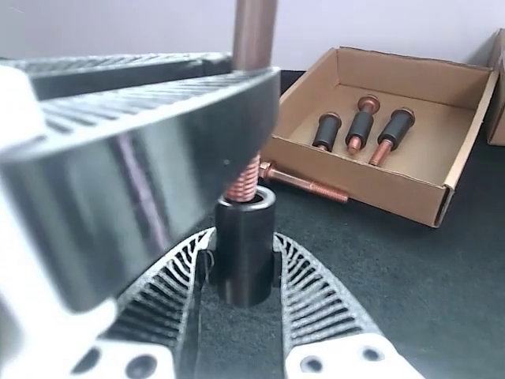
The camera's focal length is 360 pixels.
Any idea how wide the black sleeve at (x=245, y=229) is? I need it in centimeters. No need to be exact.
About 2 centimeters.

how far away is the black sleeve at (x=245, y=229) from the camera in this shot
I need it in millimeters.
That's 106 millimeters.

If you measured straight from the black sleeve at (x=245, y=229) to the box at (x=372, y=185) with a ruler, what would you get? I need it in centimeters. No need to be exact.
Around 18 centimeters, point to point.

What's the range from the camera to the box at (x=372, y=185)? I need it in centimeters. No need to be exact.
26 centimeters or so.

